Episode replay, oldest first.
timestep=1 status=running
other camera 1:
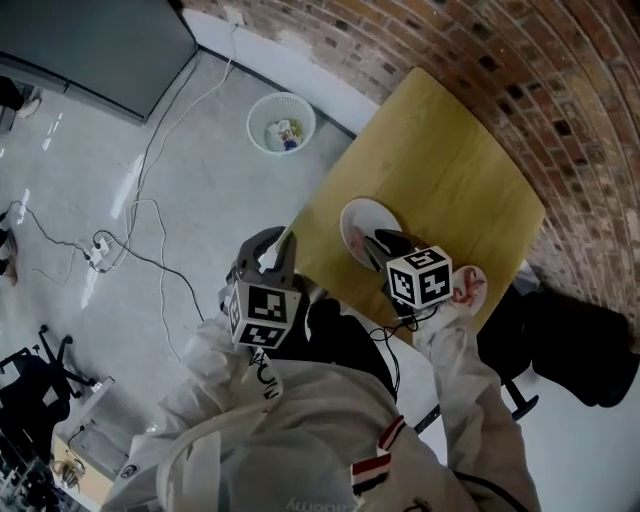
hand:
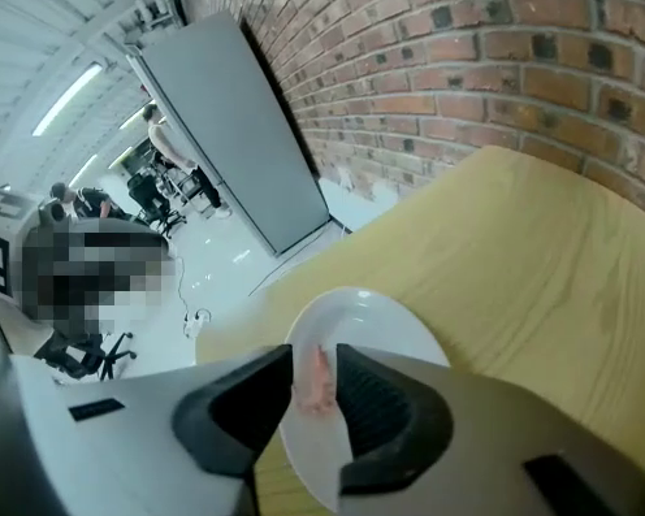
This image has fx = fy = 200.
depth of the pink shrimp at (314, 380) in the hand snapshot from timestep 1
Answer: 14.5 cm
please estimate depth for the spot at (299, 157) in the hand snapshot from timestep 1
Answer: 111.0 cm
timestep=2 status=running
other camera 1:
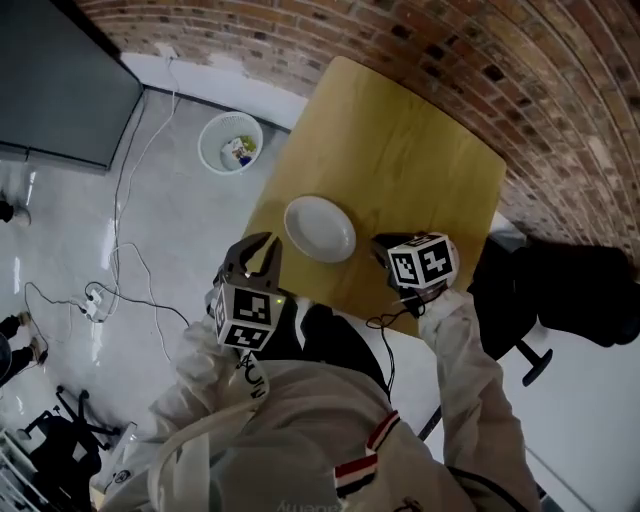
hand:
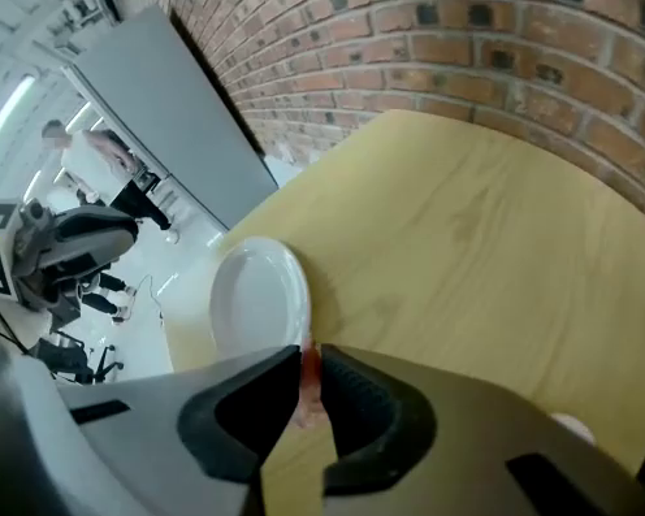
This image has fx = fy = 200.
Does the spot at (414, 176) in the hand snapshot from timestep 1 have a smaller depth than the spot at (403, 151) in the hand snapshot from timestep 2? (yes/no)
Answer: no
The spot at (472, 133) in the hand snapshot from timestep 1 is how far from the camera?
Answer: 30.7 cm
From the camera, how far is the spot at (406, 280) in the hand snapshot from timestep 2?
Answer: 17.9 cm
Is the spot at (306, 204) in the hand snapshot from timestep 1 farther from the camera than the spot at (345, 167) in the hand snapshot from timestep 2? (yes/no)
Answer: yes
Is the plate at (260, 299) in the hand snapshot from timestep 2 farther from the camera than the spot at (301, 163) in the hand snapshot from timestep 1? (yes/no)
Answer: no
